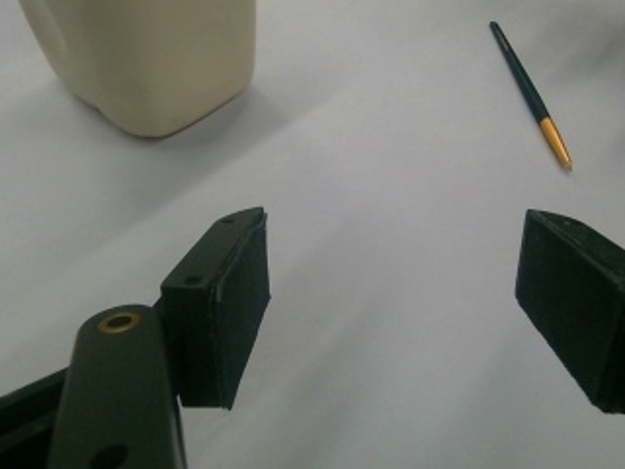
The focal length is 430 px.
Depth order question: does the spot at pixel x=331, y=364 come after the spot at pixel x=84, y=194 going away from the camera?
no
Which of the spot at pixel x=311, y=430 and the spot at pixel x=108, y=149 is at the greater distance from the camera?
The spot at pixel x=108, y=149 lies farther out.
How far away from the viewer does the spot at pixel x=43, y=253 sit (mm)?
Roughly 182 mm from the viewpoint.
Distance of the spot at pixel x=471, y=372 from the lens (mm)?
Maybe 172 mm.
